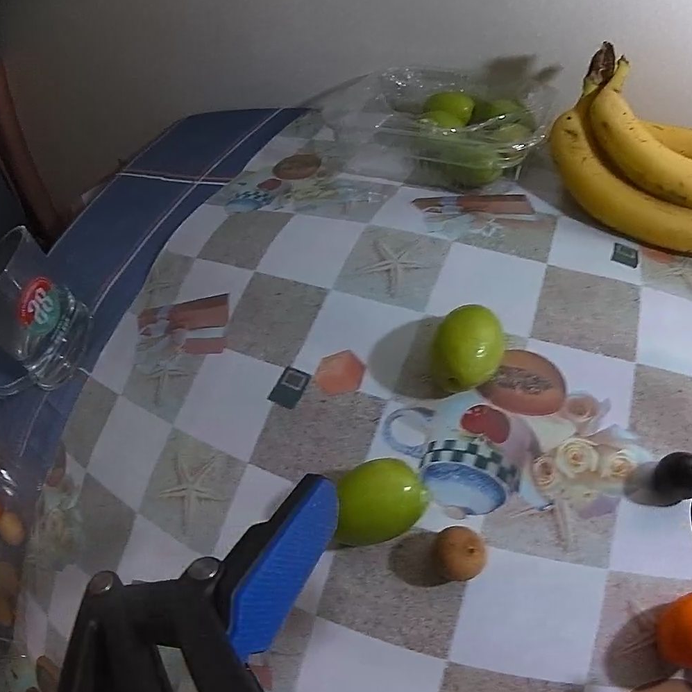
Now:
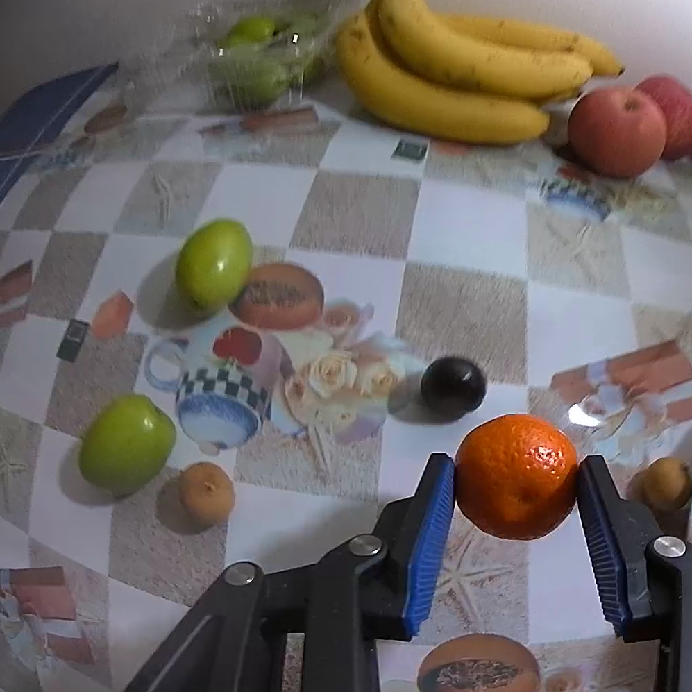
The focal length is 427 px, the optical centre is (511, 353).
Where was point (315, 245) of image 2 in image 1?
[554, 338]
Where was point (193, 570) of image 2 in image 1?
[422, 618]
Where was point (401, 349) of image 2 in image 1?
[633, 441]
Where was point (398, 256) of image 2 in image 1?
[628, 357]
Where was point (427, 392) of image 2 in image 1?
[660, 481]
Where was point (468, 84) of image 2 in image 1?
[675, 197]
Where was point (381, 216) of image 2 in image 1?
[610, 317]
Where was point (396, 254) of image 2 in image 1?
[627, 355]
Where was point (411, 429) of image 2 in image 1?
[640, 509]
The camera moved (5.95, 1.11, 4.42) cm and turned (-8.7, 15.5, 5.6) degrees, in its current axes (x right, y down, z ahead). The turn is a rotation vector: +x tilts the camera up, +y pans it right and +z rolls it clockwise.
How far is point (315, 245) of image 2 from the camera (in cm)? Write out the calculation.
Same point in image 1: (554, 338)
Lens distortion: too large to triangulate
Depth ~ 20.8 cm
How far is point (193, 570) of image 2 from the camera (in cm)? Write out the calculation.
Same point in image 1: (422, 618)
Lens distortion: too large to triangulate
Depth ~ 12.7 cm
